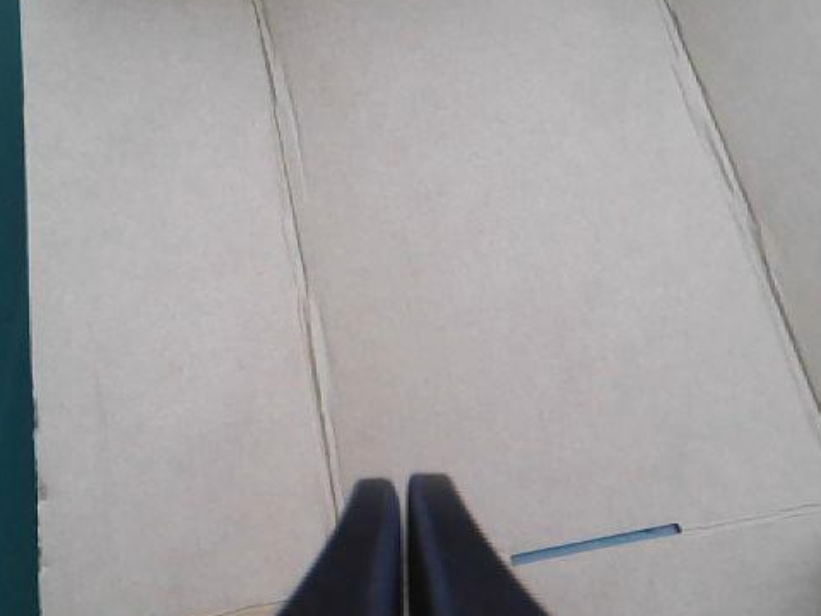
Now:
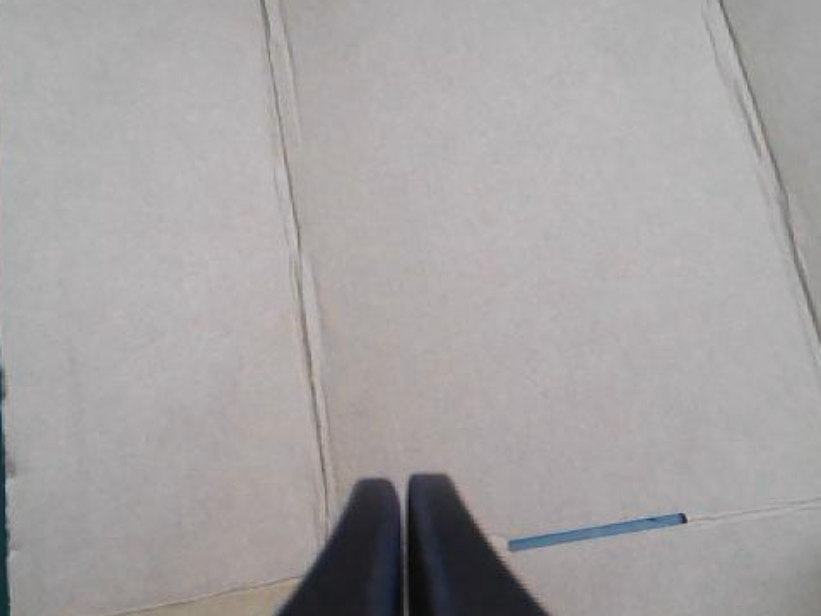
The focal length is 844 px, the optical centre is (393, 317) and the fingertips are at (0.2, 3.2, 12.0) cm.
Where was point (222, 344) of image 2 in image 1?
[237, 377]
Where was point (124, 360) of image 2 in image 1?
[145, 392]
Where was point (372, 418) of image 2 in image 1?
[377, 443]
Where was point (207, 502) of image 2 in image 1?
[224, 523]
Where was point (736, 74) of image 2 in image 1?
[705, 118]
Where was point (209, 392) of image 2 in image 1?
[225, 421]
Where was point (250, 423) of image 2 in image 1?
[264, 450]
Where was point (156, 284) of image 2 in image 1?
[175, 324]
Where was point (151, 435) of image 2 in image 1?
[171, 461]
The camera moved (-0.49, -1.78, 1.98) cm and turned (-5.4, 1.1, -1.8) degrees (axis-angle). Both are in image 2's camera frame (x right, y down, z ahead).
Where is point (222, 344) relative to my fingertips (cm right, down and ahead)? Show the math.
In image 1: (237, 377)
Lens distortion: small
Corrected for the turn = (237, 377) rotated by (5.4, -1.1, 1.8) degrees = (220, 292)
Parallax in y = 292 - 344 = -52 px
Pixels from centre = 292 - 317 = -25 px
Depth = (focal length × move down - pixels from centre × move ahead) / parallax = (844 × (-1.78) - (-25) × 1.98) / (-52) = (-1502.32 - (-49.5)) / (-52) = -1452.82 / (-52) = 27.9 cm
Right of the camera = (x - centre x) × depth / focal length = (222 - 393) × 27.9 / 844 = -5.7 cm
Down from the camera = (y - centre y) × depth / focal length = (344 - 317) × 27.9 / 844 = 0.9 cm
From the fingertips = (right, down, depth) - fingertips = (-5.7, 0.9, 27.9) - (0.2, 3.2, 12.0) = (-5.9, -2.3, 15.9) cm
Would closing now pinch that exact spot? no
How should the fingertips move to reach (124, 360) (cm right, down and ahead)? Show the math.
In image 1: (145, 392)
Lens distortion: small
Corrected for the turn = (145, 392) rotated by (5.4, -1.1, 1.8) degrees = (127, 304)
Parallax in y = 304 - 360 = -56 px
Pixels from centre = 304 - 317 = -13 px
Depth = (focal length × move down - pixels from centre × move ahead) / parallax = (844 × (-1.78) - (-13) × 1.98) / (-56) = (-1502.32 - (-25.74)) / (-56) = -1476.58 / (-56) = 26.4 cm
Right of the camera = (x - centre x) × depth / focal length = (124 - 393) × 26.4 / 844 = -8.4 cm
Down from the camera = (y - centre y) × depth / focal length = (360 - 317) × 26.4 / 844 = 1.3 cm
From the fingertips = (right, down, depth) - fingertips = (-8.4, 1.3, 26.4) - (0.2, 3.2, 12.0) = (-8.6, -1.9, 14.4) cm
Would closing now pinch that exact spot? no
